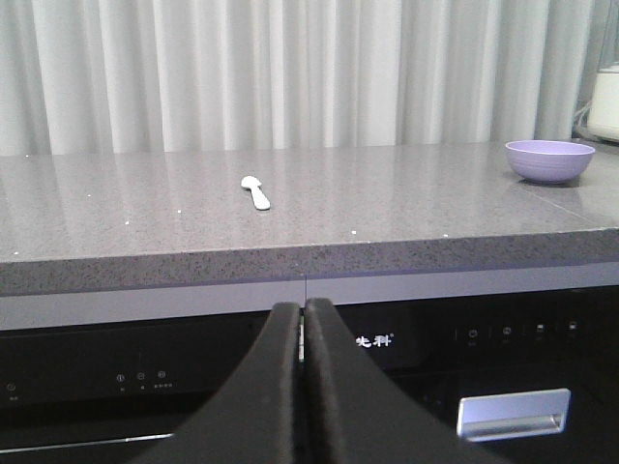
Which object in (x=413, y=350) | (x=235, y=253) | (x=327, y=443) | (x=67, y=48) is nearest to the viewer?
(x=327, y=443)

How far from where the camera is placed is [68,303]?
0.544 m

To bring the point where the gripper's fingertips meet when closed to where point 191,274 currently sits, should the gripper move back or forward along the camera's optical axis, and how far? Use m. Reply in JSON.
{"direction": "forward", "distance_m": 0.424}

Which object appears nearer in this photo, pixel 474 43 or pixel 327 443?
pixel 327 443

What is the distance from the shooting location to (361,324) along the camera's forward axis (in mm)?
605

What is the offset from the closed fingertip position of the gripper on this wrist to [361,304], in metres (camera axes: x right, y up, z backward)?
(0.076, -0.087, -0.476)

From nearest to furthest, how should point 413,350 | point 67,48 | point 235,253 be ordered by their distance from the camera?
1. point 235,253
2. point 413,350
3. point 67,48

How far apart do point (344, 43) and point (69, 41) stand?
0.622m

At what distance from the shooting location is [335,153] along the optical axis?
1.075 metres

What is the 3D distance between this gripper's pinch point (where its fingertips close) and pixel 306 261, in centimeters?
43.6

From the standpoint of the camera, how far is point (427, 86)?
1168 millimetres

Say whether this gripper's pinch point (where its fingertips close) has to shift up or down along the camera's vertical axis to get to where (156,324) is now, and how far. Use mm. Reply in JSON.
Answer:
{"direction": "down", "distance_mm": 104}

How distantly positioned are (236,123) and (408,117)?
436 mm

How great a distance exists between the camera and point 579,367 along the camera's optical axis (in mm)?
667

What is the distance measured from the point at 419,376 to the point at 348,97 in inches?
28.65

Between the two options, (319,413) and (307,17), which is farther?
(307,17)

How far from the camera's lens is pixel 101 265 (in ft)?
1.739

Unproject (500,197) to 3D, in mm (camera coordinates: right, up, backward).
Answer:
(301, 20, -722)

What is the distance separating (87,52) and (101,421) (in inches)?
33.13

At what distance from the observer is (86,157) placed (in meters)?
1.079

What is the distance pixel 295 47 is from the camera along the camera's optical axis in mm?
1116

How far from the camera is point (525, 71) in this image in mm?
1184

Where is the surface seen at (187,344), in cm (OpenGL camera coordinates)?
(-13.6, -16.2, -58.1)

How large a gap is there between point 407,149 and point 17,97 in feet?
2.971

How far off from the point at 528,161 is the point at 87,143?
37.72 inches

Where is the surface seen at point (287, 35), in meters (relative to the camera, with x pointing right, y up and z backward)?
(-0.027, 0.399, -1.090)
